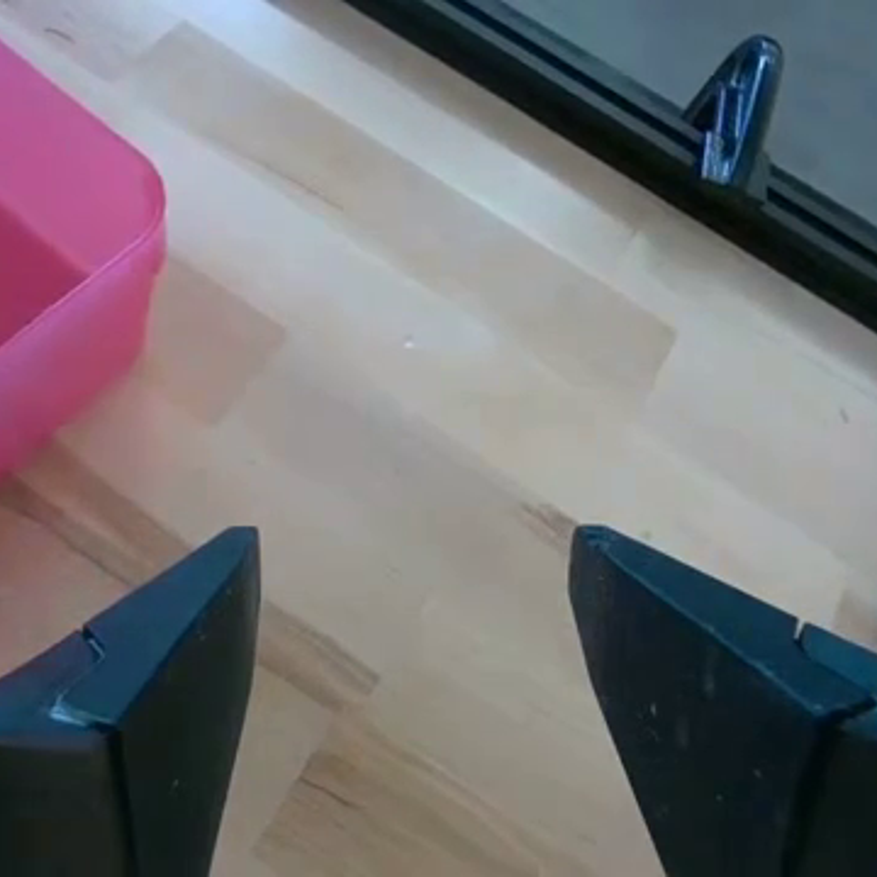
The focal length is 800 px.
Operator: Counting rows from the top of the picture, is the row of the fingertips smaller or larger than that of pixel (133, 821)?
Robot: Smaller.
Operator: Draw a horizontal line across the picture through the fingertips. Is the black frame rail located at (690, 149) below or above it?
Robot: Above.
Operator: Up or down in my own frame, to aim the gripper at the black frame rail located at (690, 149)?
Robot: Up.
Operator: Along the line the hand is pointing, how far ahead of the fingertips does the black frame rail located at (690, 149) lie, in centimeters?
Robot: 22.8 centimeters.
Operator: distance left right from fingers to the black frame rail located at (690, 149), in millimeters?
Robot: 116 millimeters right.
